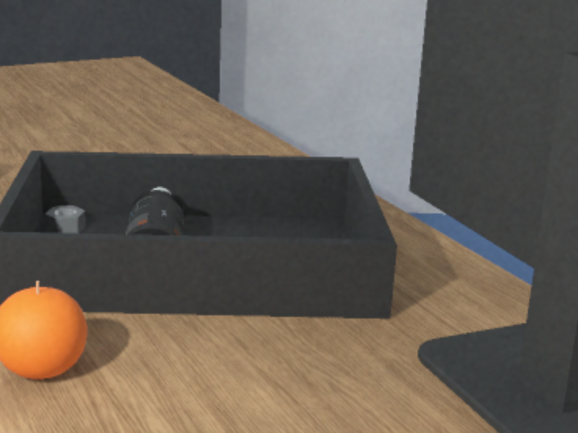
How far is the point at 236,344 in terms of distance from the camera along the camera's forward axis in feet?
2.867

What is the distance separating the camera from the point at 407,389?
2.690ft

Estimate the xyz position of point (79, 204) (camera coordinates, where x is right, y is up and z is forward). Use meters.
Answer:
(-0.245, 0.014, 1.135)

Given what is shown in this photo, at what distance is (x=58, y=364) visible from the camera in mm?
776

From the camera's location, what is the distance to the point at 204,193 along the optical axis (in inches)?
44.91

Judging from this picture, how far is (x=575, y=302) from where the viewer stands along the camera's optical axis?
0.752m

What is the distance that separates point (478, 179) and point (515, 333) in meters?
0.142

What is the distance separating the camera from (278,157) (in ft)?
3.732

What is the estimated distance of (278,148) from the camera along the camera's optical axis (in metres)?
1.423

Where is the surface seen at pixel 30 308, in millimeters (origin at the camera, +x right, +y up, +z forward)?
(-205, -73, 769)

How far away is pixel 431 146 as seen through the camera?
0.956 m

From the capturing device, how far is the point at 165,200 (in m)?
1.032

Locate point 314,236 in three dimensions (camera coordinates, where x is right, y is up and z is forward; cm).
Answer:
(2.9, -2.2, 111.1)
